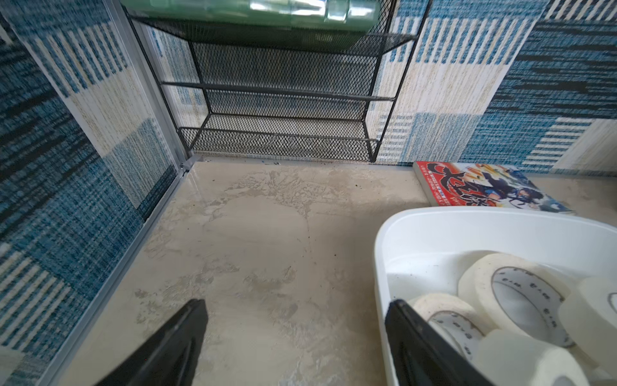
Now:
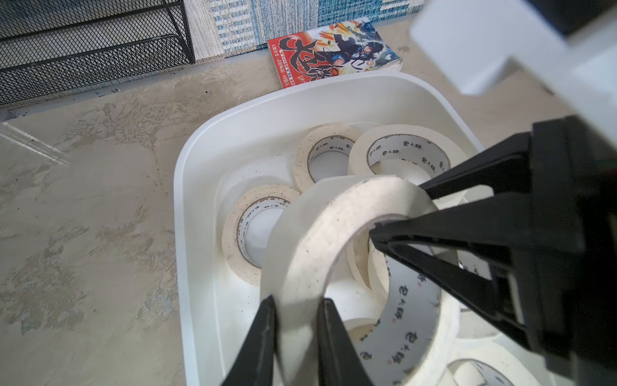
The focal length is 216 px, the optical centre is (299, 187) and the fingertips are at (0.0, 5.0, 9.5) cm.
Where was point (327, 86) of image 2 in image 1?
[511, 216]
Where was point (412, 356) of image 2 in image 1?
out of view
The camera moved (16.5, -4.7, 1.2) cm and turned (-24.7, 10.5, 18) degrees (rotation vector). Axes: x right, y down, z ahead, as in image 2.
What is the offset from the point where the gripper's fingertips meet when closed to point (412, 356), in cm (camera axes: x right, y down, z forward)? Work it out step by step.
Match in image 1: out of view, so can't triangulate
Depth by eye: about 11.0 cm
Right of the camera: about 5.8 cm
Down from the camera: about 8.1 cm
Offset = (right, down, depth) - fingertips = (5.8, 8.1, 11.0) - (0.0, 5.0, 9.5) = (5.8, 3.1, 1.5) cm
If I closed now, would that point be between the fingertips? no
